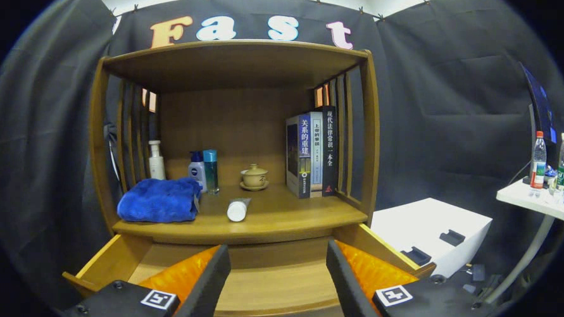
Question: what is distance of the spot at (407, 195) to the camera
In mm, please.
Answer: It's about 1253 mm away.

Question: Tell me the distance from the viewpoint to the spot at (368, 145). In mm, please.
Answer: I'd say 402 mm.

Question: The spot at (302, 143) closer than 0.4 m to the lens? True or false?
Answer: False

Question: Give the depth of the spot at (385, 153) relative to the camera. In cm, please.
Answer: 117.6 cm from the camera.

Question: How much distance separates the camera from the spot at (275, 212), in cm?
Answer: I'd estimate 44.9 cm.

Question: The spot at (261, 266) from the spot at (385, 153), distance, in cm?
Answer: Looks like 108.2 cm.

